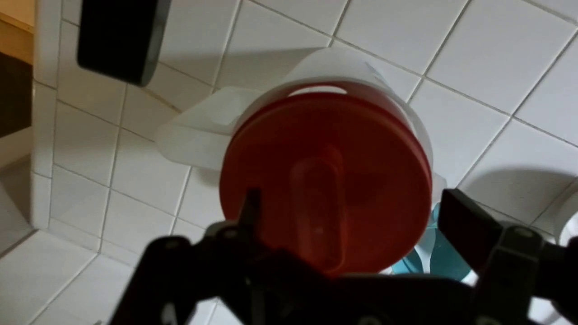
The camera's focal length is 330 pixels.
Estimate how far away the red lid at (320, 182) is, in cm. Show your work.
Physical size ≈ 11.1 cm
Opposite edges: (222, 170), (430, 196)
Size in pixels = √((430 - 222)² + (196 - 170)²) = 210 px
Distance = focal length × physical size / size in pixels = 330 × 11.1 / 210 = 17.4 cm
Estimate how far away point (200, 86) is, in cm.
42.1
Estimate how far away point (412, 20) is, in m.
0.352
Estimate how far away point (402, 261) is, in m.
0.450
